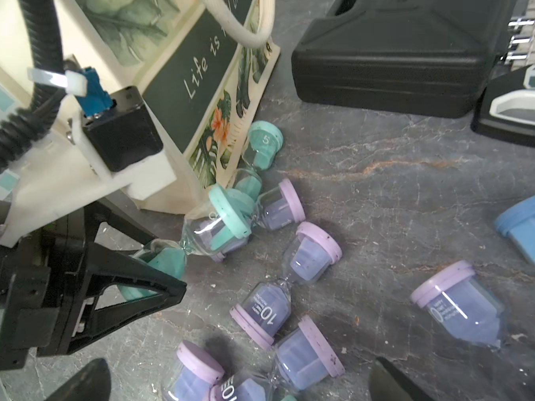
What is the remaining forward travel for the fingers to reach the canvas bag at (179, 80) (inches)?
Roughly 7.8 inches.
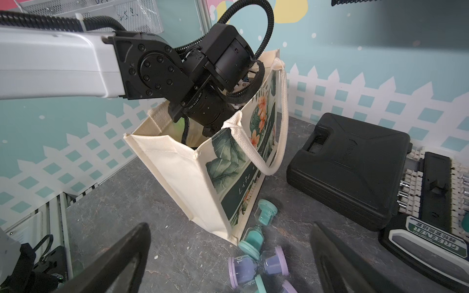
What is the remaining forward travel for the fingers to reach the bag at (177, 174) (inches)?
Roughly 5.7 inches.
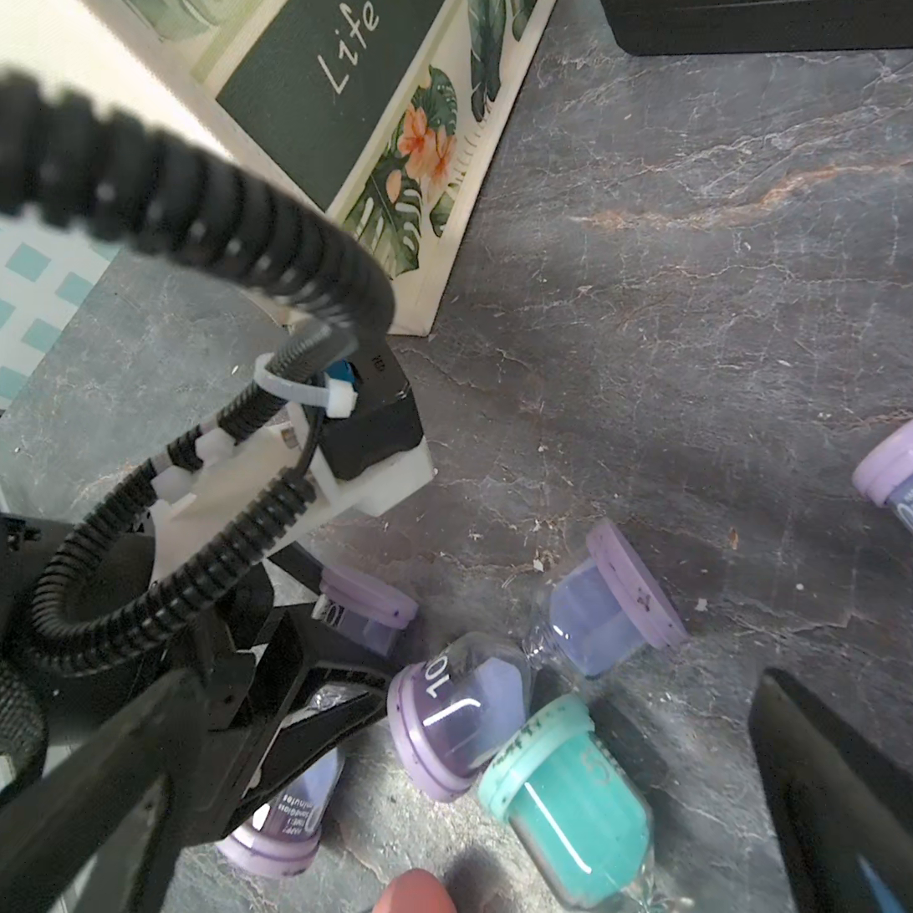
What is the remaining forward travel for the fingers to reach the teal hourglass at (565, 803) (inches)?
Roughly 1.4 inches.
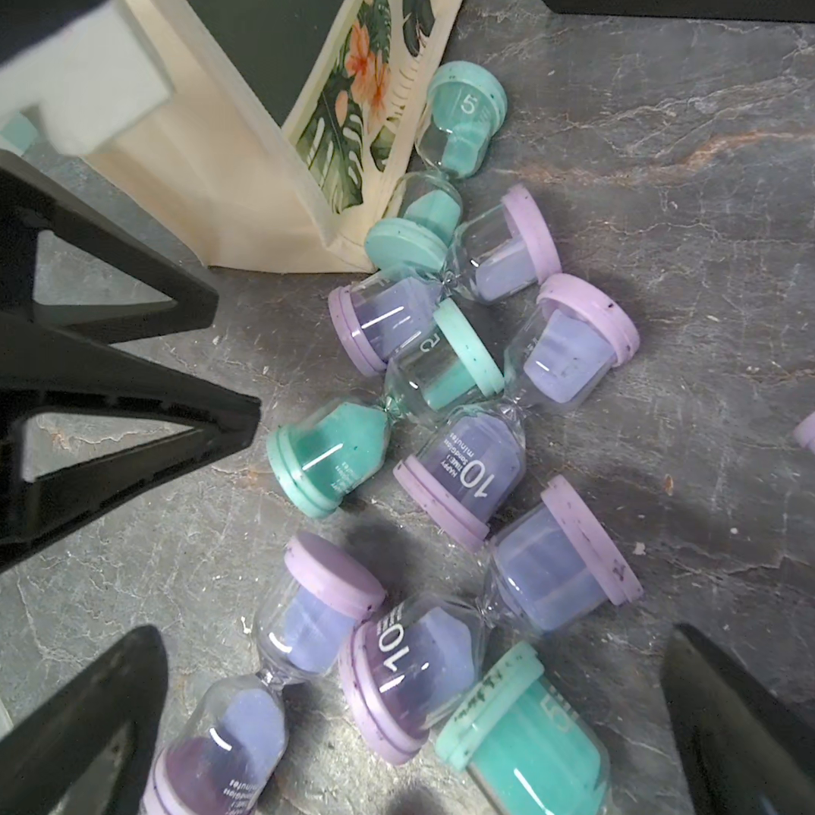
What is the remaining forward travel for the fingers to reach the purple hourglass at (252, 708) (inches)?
Roughly 2.3 inches.
